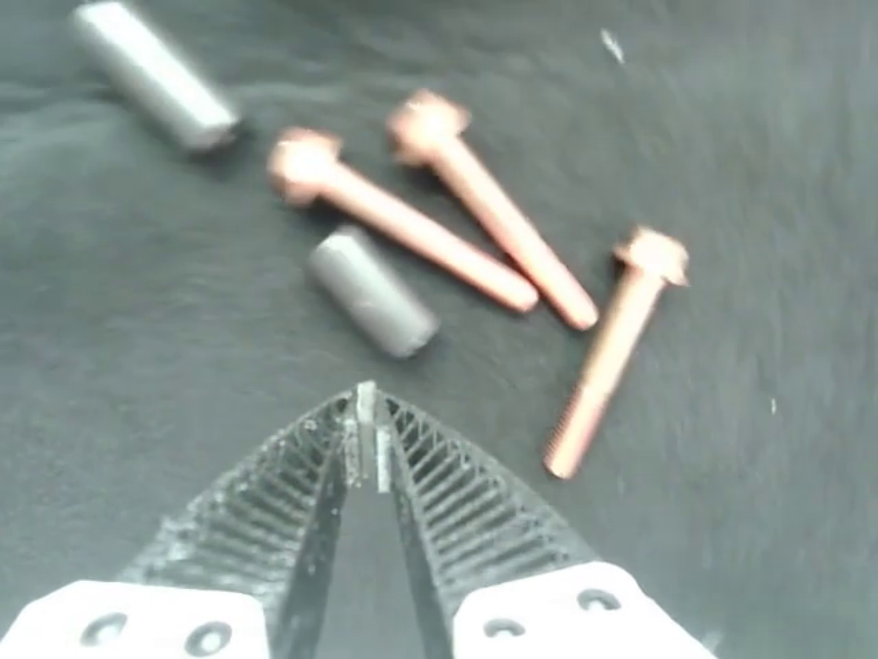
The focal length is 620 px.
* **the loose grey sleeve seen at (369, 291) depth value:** 0.15 metres
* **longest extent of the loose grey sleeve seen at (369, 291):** 0.04 metres
